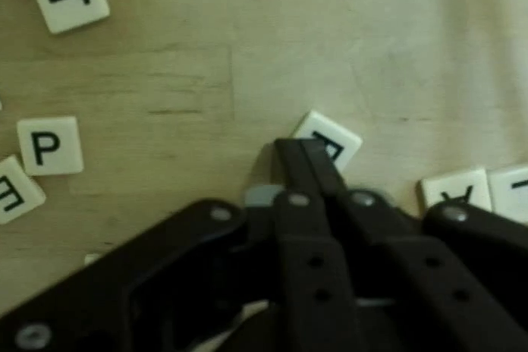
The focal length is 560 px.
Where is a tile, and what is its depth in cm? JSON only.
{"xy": [452, 187], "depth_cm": 17.3}
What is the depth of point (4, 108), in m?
0.177
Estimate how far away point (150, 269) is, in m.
0.101
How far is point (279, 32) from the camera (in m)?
0.163
